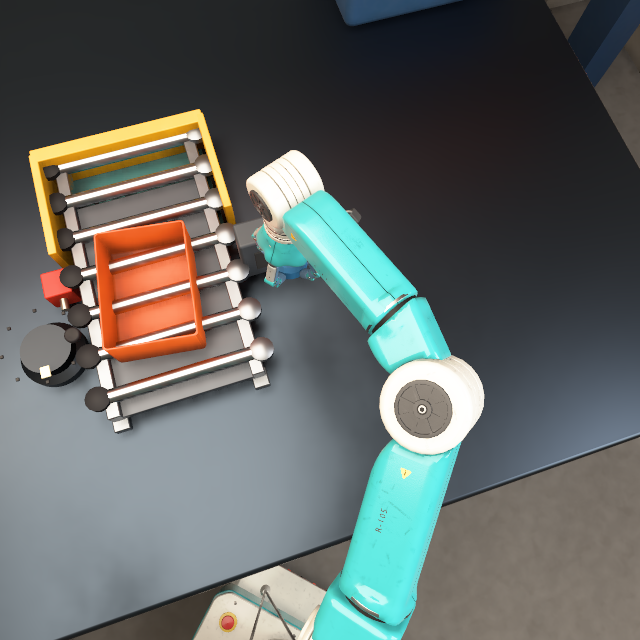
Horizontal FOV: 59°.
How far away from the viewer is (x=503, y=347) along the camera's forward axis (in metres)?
1.094

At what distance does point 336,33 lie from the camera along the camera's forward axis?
131.5cm

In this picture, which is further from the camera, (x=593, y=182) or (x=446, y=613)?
(x=446, y=613)

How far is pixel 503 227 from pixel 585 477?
1.100 metres

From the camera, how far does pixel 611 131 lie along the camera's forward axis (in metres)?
1.255

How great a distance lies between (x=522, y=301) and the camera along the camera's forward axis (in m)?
1.125

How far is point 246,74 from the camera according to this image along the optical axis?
127.2 centimetres

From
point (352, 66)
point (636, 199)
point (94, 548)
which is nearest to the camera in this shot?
point (94, 548)

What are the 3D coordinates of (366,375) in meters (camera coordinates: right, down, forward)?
(0.088, 0.105, 1.069)

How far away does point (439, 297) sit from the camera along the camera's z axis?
1.122 meters

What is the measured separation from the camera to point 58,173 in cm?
111.3

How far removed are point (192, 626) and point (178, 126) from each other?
142.3 cm

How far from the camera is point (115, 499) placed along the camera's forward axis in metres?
0.988

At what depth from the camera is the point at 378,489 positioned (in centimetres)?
57.9

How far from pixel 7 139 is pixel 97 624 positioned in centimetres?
97.4

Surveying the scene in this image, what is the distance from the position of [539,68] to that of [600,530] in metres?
1.408

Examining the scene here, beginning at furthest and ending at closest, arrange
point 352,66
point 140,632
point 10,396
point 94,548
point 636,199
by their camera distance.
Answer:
point 140,632 → point 352,66 → point 636,199 → point 10,396 → point 94,548

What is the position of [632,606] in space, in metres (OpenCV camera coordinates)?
(0.965, 0.884, 1.741)

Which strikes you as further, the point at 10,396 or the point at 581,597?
the point at 581,597

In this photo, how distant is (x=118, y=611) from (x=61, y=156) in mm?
833

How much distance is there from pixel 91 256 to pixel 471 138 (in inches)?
32.83

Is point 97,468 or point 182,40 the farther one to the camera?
point 182,40

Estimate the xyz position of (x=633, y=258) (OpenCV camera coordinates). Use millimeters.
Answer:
(645, -127, 1161)
